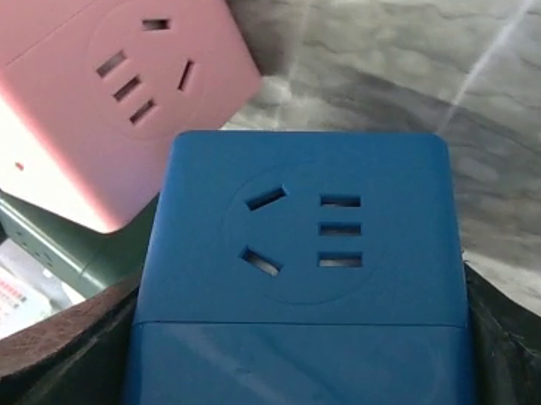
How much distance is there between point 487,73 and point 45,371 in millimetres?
93

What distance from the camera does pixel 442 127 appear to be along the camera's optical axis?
0.131 metres

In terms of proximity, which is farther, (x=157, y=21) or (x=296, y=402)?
(x=157, y=21)

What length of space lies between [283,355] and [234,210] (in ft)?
0.097

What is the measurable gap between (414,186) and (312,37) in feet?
0.156

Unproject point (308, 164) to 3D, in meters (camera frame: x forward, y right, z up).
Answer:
(0.116, 0.008, 0.008)

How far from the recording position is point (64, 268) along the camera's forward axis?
0.730 feet

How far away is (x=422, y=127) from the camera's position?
0.135 m

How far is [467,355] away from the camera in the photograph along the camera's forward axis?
94 millimetres

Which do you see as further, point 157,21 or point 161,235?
point 157,21

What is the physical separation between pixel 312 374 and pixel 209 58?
3.24 inches

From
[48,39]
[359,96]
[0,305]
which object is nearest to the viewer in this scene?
[48,39]

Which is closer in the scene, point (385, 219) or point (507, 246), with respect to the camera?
point (385, 219)

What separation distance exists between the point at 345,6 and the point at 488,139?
0.043m

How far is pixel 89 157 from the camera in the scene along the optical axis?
126mm

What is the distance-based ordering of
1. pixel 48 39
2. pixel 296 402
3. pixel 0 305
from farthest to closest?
pixel 0 305
pixel 48 39
pixel 296 402

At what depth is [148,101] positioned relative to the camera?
0.436 ft

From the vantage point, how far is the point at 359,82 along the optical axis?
0.137 m

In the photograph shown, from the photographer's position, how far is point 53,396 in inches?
3.05

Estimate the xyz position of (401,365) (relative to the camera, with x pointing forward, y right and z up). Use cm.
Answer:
(9.4, 2.1, -2.7)

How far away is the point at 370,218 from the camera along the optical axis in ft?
0.356

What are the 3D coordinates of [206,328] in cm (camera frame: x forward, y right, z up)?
(10.0, -1.1, -2.1)
